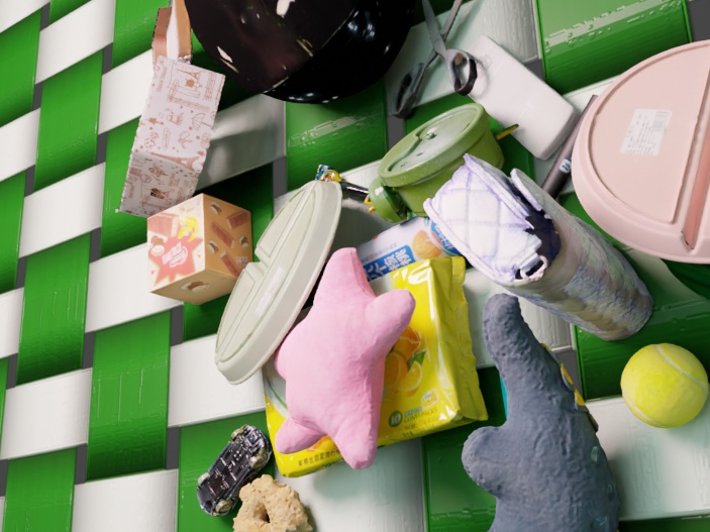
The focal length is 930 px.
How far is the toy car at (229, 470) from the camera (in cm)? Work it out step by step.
Opposite edges: (262, 430), (203, 511)
Real size: about 10.5 cm
Apparent size = sqrt((262 - 203)^2 + (511 - 430)^2) = 100 px
Depth = focal length * real size / apparent size = 930 * 10.5 / 100 = 97.7 cm
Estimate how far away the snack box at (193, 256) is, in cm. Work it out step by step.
Opposite edges: (200, 194), (200, 304)
Real size: about 12.7 cm
Apparent size = 304 - 194 = 110 px
Depth = focal length * real size / apparent size = 930 * 12.7 / 110 = 107.4 cm
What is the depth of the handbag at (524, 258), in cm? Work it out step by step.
Opposite edges: (447, 182), (641, 329)
Real size: about 19.3 cm
Apparent size = sqrt((641 - 447)^2 + (329 - 182)^2) = 243 px
Depth = focal length * real size / apparent size = 930 * 19.3 / 243 = 73.9 cm
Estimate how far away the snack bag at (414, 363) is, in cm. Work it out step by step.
Opposite edges: (265, 401), (471, 337)
Real size: about 20.6 cm
Apparent size = sqrt((471 - 265)^2 + (401 - 337)^2) = 216 px
Depth = focal length * real size / apparent size = 930 * 20.6 / 216 = 88.7 cm
